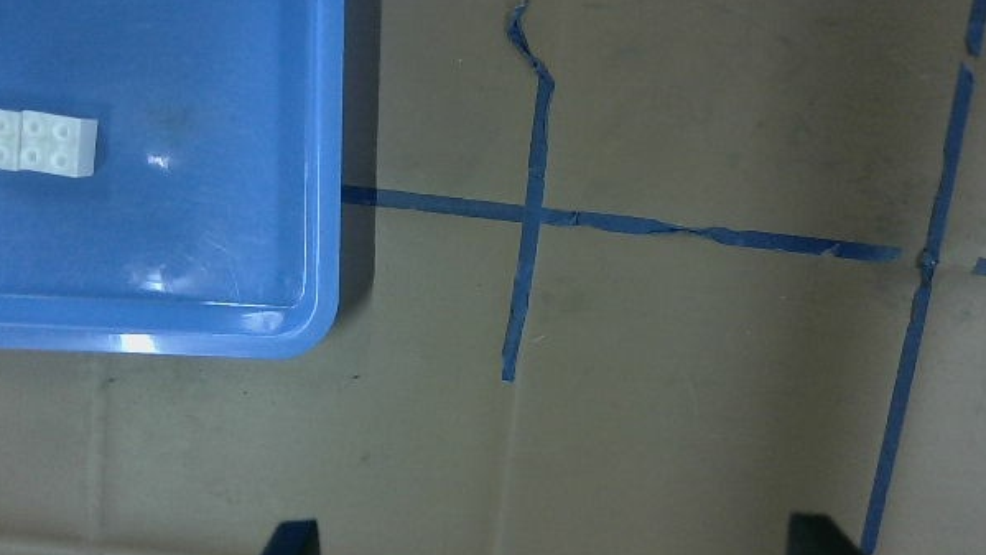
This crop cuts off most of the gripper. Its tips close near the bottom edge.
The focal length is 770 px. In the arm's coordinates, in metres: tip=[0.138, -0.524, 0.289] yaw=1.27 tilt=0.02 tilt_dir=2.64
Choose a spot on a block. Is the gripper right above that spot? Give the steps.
Block: at (58, 145)
Spot straight below the gripper: (512, 309)
Offset right in the image: about -0.247 m
Offset up in the image: about 0.102 m
Image right, in the arm's axes = (cos(yaw), sin(yaw)) = (cos(1.27), sin(1.27)) = (0.296, 0.955)
Image up, in the arm's axes = (-sin(yaw), cos(yaw)) = (-0.955, 0.296)
Move = offset right * image right + offset up * image up = -0.247 * (0.296, 0.955) + 0.102 * (-0.955, 0.296) = (-0.171, -0.206) m
Goal = tip + move = (0.138, -0.524) + (-0.171, -0.206) = (-0.033, -0.730) m
Length of the move = sqrt((-0.171)^2 + (-0.206)^2) = 0.268 m
Lined up (within 0.02 m)? 0.268 >= 0.02, so no
